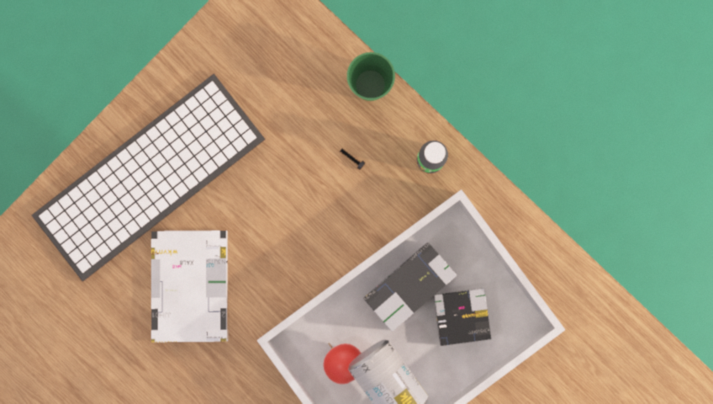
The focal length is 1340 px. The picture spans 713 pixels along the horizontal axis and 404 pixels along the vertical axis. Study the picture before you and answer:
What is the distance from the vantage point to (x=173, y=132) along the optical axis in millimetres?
2074

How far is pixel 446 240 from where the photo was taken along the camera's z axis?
2078mm

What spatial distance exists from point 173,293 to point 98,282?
0.120 metres

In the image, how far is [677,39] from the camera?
2751 mm

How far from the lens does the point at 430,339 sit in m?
2.070

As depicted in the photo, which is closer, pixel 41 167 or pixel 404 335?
pixel 404 335

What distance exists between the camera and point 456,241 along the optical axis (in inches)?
81.80

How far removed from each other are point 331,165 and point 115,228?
34.8 cm

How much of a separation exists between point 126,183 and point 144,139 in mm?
73

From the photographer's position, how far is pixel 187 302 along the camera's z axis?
81.16 inches

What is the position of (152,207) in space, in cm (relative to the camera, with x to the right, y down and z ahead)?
(-31.5, 0.8, 206.7)

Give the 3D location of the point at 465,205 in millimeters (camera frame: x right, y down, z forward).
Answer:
(163, 6, 2009)

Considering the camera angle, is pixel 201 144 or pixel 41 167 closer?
pixel 201 144

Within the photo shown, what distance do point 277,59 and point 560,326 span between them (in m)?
0.600

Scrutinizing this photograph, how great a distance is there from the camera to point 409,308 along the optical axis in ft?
6.573

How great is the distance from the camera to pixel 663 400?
81.38 inches
